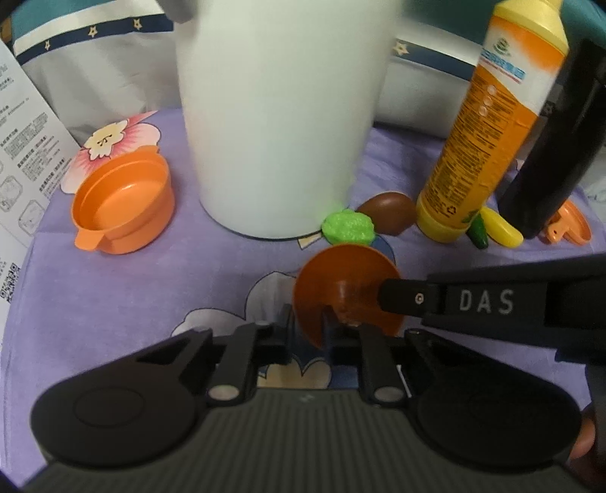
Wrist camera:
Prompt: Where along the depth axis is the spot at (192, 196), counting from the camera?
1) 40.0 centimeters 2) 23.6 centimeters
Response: 2

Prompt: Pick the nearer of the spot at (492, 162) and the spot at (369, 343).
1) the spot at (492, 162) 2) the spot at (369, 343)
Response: 2

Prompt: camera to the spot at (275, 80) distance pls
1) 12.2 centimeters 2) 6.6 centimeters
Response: 1

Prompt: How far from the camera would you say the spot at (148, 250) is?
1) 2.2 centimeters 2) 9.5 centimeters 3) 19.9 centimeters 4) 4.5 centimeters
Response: 3

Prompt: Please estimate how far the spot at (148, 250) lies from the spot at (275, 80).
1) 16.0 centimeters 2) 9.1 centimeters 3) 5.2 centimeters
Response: 1

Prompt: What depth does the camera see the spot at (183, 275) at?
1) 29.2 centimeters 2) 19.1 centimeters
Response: 2

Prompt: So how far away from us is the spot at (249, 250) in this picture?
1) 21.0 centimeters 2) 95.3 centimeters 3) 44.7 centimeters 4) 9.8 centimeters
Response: 1

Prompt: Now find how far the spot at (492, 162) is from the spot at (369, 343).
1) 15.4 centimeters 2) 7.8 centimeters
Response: 1

